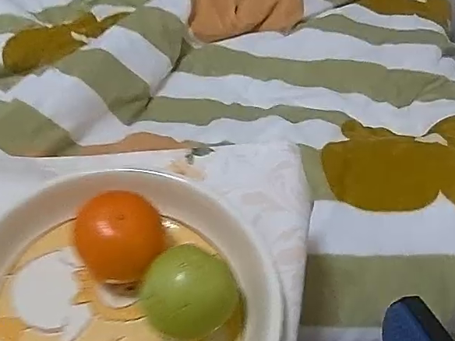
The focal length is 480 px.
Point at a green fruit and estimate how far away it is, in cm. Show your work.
Pixel: (189, 294)
Edge pixels: (148, 320), (226, 265)
Span in pixels = sqrt((226 - 148)**2 + (320 - 265)**2) = 95 px
Actual span ~ 5.2 cm
Depth = focal length * actual span / span in pixels = 480 * 5.2 / 95 = 26.3 cm
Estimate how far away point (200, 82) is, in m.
0.740
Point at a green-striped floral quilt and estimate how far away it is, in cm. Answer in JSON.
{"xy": [77, 27], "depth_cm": 78.2}
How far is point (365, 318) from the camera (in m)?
0.432
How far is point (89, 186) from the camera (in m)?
0.328
